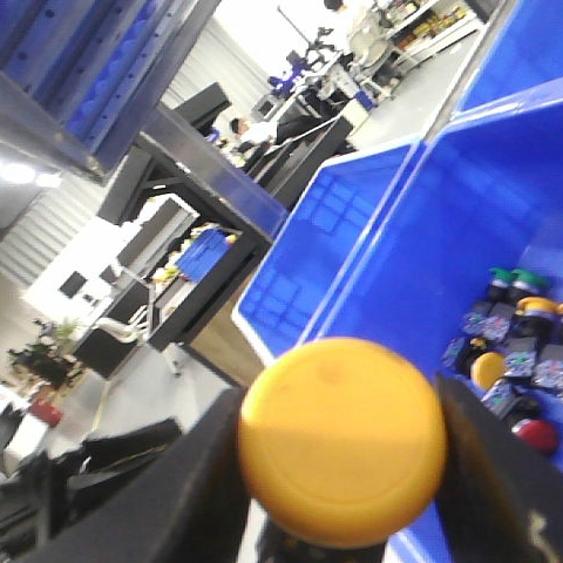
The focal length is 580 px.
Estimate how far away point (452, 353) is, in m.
0.609
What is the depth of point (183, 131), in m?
0.994
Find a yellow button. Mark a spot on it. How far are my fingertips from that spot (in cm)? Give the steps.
Where the fingertips would meet: pixel (345, 426), depth ≈ 11.7 cm
Yellow button: pixel (343, 434), depth ≈ 10.0 cm
Forward = object depth − fingertip depth = 10.0 − 11.7 = -1.7 cm
Right of the fingertips ≈ -0.1 cm
Down from the fingertips ≈ -0.3 cm
Total distance = √(forward² + right² + down²) = √((-1.7)² + (-0.1)² + (-0.3)²) = 1.7 cm
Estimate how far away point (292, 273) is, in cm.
103.7
